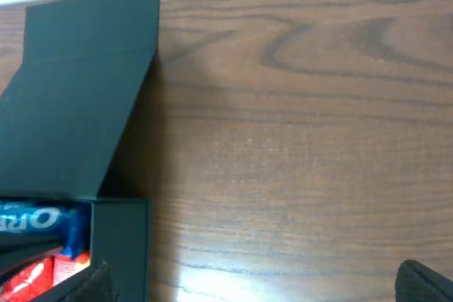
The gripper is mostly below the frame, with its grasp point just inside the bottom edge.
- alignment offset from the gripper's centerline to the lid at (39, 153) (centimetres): left by 21, then down by 6
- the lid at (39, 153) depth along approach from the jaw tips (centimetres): 23
